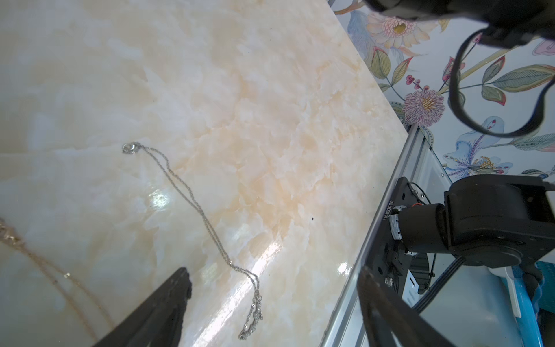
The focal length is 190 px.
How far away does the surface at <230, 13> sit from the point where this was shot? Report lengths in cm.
25.2
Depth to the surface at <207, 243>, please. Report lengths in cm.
16.3
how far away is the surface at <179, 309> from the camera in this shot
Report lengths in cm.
8.7
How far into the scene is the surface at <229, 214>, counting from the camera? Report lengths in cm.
18.0
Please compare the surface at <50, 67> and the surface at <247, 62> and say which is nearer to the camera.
surface at <50, 67>
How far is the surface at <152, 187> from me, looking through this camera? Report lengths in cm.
15.4
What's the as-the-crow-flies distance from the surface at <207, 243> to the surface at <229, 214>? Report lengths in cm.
2.9
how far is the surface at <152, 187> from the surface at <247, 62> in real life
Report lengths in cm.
17.6
